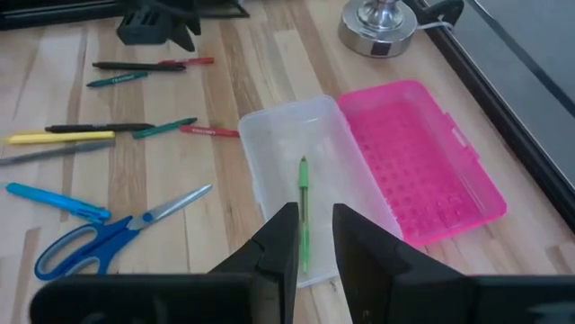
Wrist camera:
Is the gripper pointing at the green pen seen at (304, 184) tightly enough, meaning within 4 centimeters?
no
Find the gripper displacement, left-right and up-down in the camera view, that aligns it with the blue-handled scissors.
left: 20.6 centimeters, down: 13.1 centimeters
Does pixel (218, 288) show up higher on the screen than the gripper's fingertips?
no
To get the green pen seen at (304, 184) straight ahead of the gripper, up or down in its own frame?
down
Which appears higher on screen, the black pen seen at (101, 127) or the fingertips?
the black pen seen at (101, 127)
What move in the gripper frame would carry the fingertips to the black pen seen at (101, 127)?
left: 26.7 centimeters, down: 3.5 centimeters, forward: 29.1 centimeters
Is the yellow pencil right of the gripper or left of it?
left
